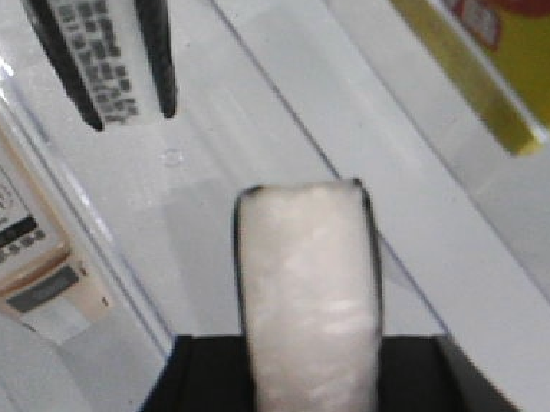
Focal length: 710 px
Camera distance of the point at (473, 181)?
around 5.1 in

Which is farther away in this picture, the point at (129, 48) or the point at (269, 300)?
the point at (129, 48)

Tell me the distance from the camera to the point at (333, 361).
around 3.8 in

